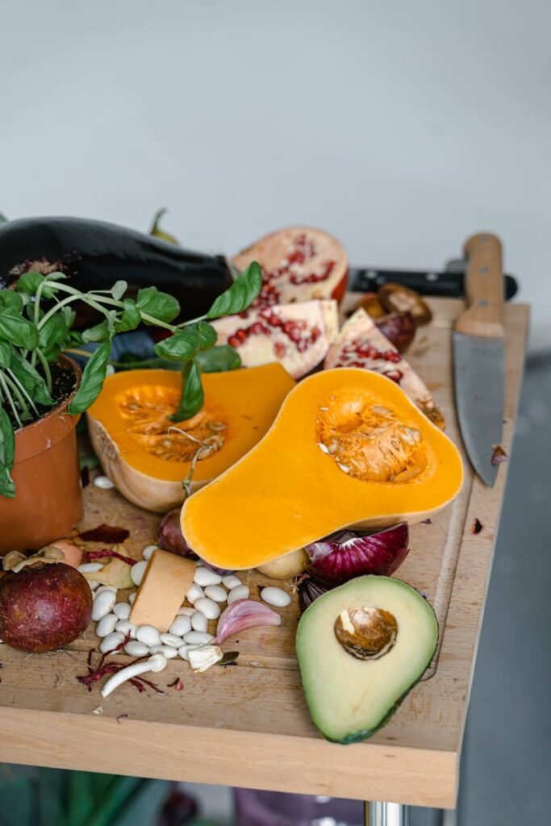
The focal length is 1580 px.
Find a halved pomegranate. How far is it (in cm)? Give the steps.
Location: (282, 335)
Endpoints: (218, 338), (337, 330)
Apparent size = sqrt((337 - 218)**2 + (338 - 330)**2) = 119 px
True size ~ 9.8 cm
Distance = focal length * true size / apparent size = 1580 * 9.8 / 119 = 130.1 cm
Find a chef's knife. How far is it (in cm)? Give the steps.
Location: (481, 354)
Endpoints: (481, 478), (483, 233)
Apparent size = sqrt((483 - 481)**2 + (478 - 233)**2) = 245 px
True size ~ 20.6 cm
Distance = focal length * true size / apparent size = 1580 * 20.6 / 245 = 132.8 cm
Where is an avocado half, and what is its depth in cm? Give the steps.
Location: (351, 677)
Endpoints: (324, 736), (399, 581)
Apparent size = sqrt((399 - 324)**2 + (736 - 581)**2) = 172 px
True size ~ 10.4 cm
Distance = focal length * true size / apparent size = 1580 * 10.4 / 172 = 95.5 cm
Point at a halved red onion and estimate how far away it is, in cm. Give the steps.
Location: (357, 554)
Endpoints: (309, 565), (408, 543)
Apparent size = sqrt((408 - 309)**2 + (565 - 543)**2) = 101 px
True size ~ 6.7 cm
Distance = focal length * true size / apparent size = 1580 * 6.7 / 101 = 104.8 cm
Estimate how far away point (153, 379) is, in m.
1.181
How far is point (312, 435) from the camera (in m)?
1.085
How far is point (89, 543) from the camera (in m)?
1.119
